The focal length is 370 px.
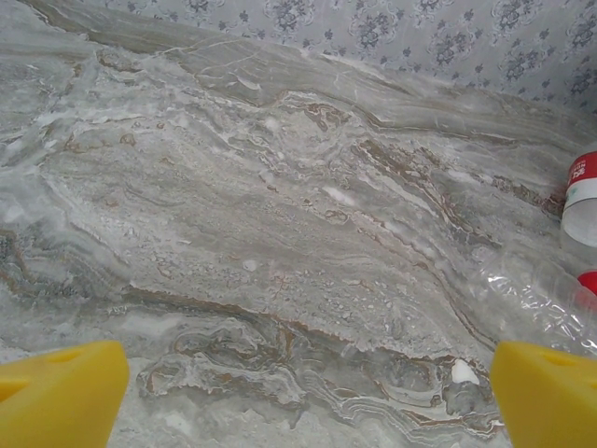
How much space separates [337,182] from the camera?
1.172 feet

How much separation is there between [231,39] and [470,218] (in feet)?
1.188

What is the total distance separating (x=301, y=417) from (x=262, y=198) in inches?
6.98

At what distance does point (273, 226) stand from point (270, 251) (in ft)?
0.083

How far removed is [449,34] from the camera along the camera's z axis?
49.8 cm

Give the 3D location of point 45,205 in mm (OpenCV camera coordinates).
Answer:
(-196, -14, 275)

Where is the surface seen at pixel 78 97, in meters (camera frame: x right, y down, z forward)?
(-0.216, -0.122, 0.349)

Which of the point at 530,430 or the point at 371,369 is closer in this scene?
the point at 530,430

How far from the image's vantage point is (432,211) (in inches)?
14.28

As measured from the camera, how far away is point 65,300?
0.239 meters

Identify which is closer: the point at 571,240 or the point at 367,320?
the point at 367,320

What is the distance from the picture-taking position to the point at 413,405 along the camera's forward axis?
0.814 ft

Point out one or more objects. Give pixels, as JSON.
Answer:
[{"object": "clear bottle", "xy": [536, 299]}]

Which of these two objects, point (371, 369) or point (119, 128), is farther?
point (119, 128)

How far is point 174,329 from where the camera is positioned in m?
0.244

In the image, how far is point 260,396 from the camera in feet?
0.759

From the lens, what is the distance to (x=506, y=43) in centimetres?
50.8

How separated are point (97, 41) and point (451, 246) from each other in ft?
1.434
